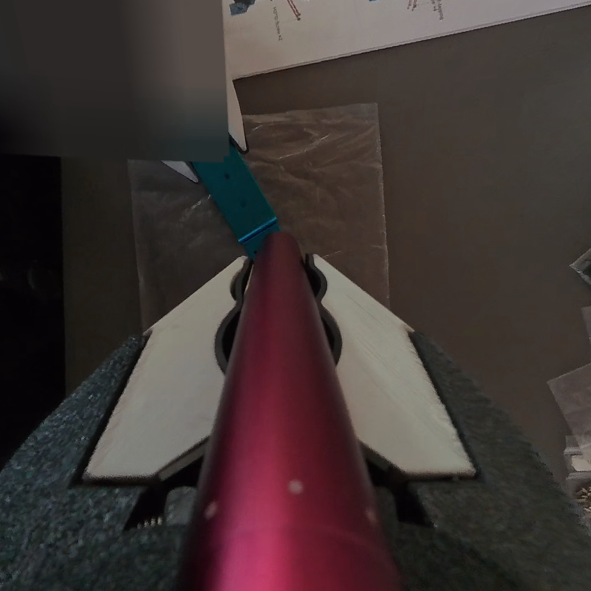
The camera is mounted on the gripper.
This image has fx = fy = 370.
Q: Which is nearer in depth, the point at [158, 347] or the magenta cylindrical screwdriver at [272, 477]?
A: the magenta cylindrical screwdriver at [272, 477]
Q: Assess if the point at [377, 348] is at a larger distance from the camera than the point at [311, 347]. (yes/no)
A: yes
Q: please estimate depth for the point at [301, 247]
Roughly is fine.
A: 26 centimetres
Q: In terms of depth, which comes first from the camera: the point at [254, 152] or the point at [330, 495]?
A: the point at [330, 495]
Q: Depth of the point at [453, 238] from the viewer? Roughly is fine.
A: 26 centimetres
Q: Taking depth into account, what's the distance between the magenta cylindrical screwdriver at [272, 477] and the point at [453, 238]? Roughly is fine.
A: 25 centimetres
